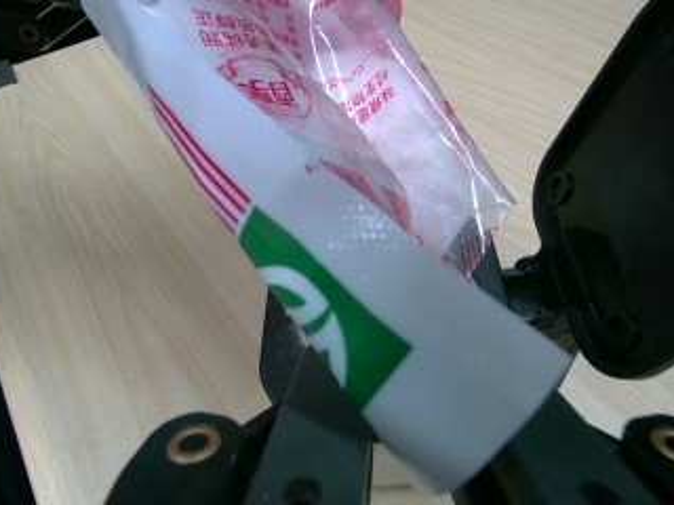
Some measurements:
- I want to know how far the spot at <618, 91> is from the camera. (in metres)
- approximately 0.12 metres
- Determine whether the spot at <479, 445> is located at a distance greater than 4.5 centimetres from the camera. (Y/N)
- Y
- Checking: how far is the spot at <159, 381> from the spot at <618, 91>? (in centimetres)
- approximately 21 centimetres
